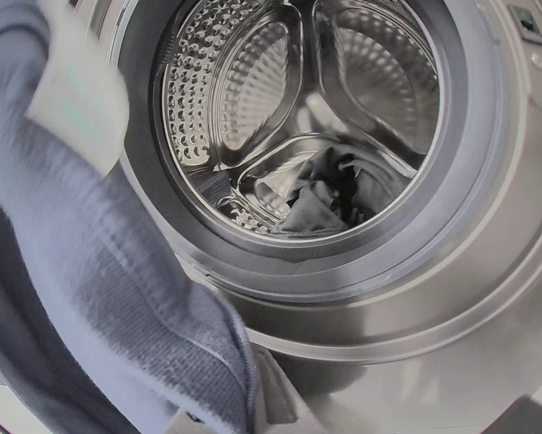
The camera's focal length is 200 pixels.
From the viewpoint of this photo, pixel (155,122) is 22.7 centimeters away.
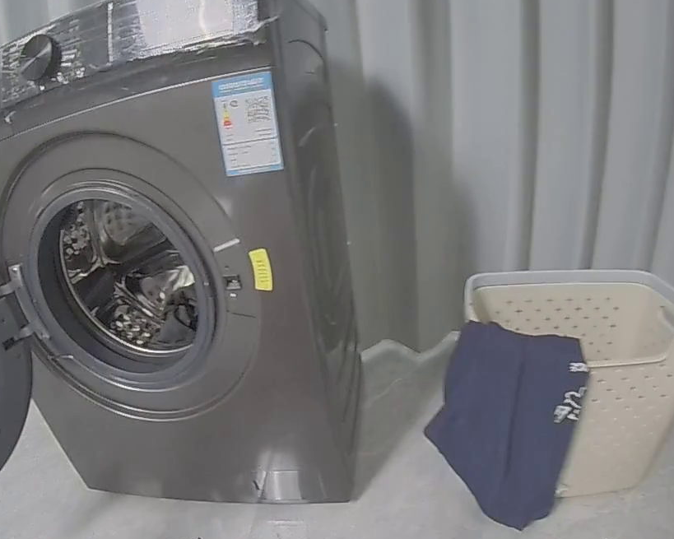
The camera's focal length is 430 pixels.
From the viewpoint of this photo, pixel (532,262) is 109.2 centimeters away.
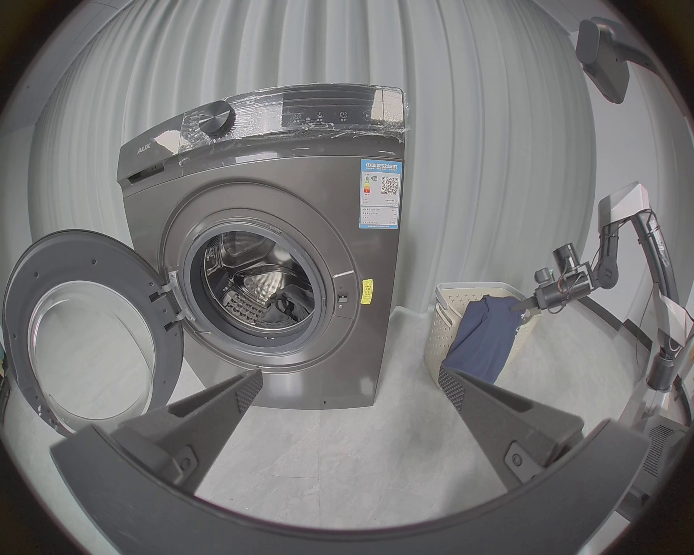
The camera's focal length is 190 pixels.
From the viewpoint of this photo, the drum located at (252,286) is 67.4 centimeters away.
